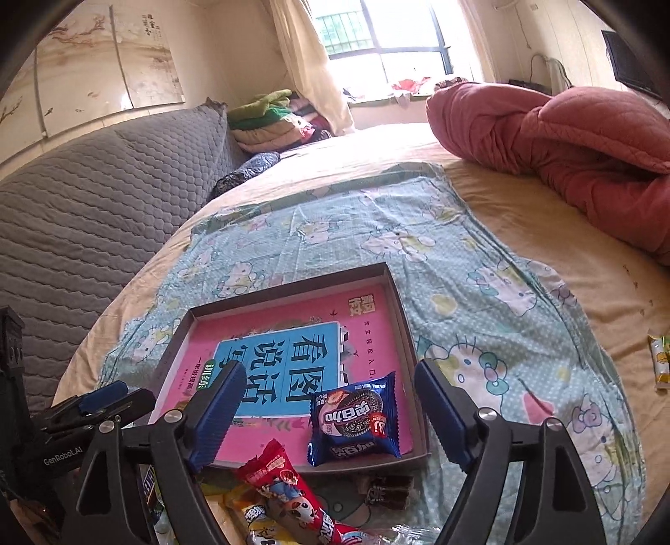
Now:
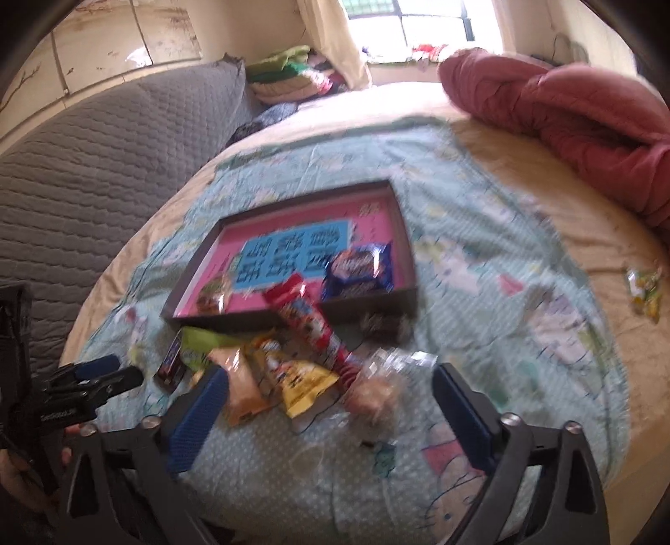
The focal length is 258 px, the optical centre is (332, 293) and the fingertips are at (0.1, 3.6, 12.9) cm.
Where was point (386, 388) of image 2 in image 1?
out of view
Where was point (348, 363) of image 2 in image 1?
[346, 541]
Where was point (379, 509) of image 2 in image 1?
out of view
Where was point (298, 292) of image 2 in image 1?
[278, 470]
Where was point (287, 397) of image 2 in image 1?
out of view
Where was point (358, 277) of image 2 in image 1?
[354, 435]
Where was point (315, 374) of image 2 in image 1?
out of view
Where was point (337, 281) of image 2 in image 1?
[327, 439]
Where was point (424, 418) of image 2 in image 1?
out of view
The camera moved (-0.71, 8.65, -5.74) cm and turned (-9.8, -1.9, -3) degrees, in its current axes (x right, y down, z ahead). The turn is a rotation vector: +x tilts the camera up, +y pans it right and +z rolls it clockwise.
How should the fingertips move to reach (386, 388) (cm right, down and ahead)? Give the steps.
Match in image 1: out of view, so can't triangulate
Depth: about 15.6 cm
Right of the camera: about 3.5 cm
Down from the camera: about 6.1 cm
From the fingertips = (right, down, depth) - fingertips = (3.5, 6.1, 15.6) - (0.1, 3.6, 12.9) = (3.4, 2.5, 2.7) cm
Is that point where the fingertips would close? no
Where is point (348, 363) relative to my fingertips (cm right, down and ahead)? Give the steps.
Match in image 1: (346, 541)
Lens distortion: too large to triangulate
Depth: about 18.9 cm
Right of the camera = (x - centre x) * depth / focal length = (348 - 332) * 18.9 / 258 = 1.2 cm
Down from the camera = (y - centre y) * depth / focal length = (363 - 293) * 18.9 / 258 = 5.1 cm
From the fingertips = (right, down, depth) - fingertips = (1.2, 5.1, 18.9) - (0.1, 3.6, 12.9) = (1.1, 1.5, 6.0) cm
Is that point where the fingertips would close? no
